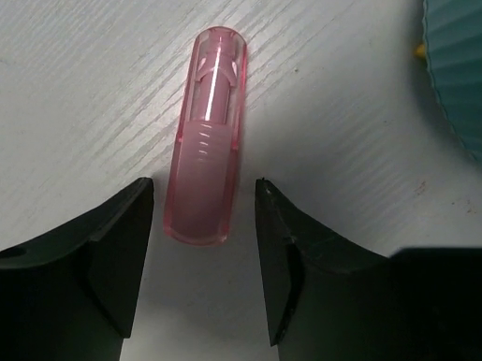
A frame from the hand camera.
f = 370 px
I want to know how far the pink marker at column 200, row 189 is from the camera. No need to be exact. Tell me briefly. Around 14 cm.
